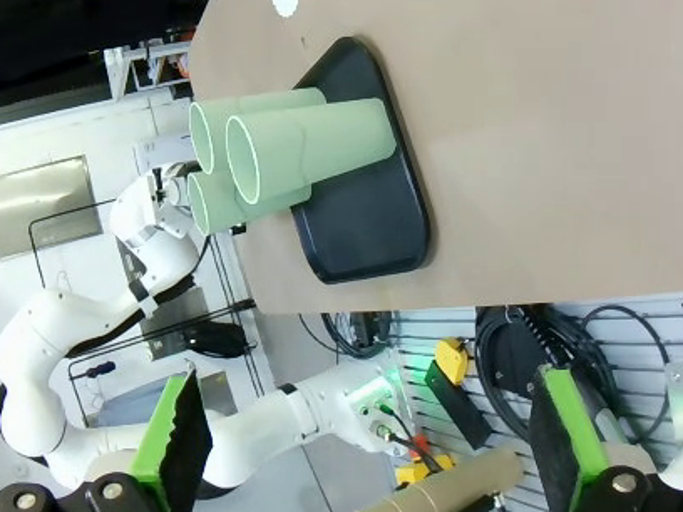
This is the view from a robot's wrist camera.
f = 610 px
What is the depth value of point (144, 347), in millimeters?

4214 millimeters

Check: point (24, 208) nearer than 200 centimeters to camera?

no

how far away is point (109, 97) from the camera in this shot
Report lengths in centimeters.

433.0 centimeters

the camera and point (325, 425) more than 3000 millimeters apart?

no

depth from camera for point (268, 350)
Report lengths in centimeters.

445.7 centimeters

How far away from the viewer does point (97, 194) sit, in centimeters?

421.3 centimeters

